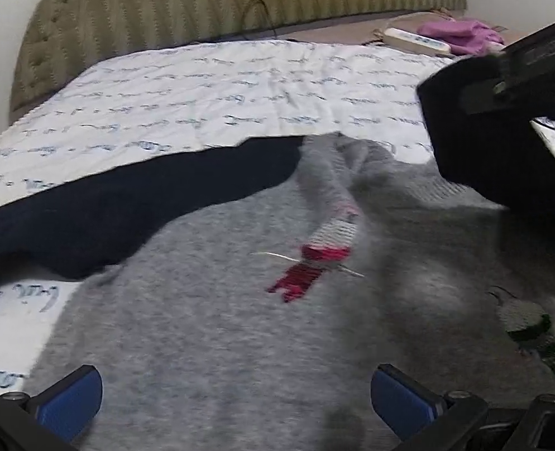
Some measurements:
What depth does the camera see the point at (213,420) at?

149 millimetres

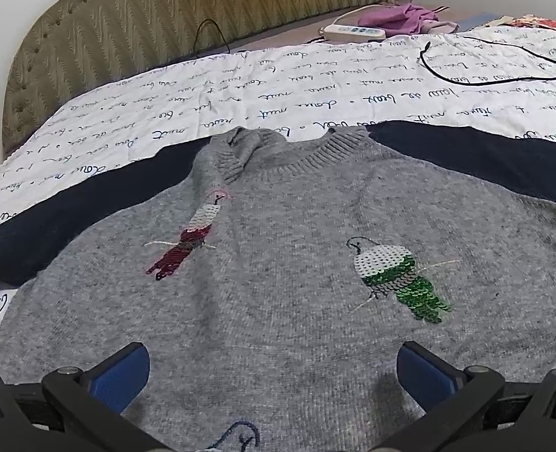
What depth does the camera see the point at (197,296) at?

202 millimetres

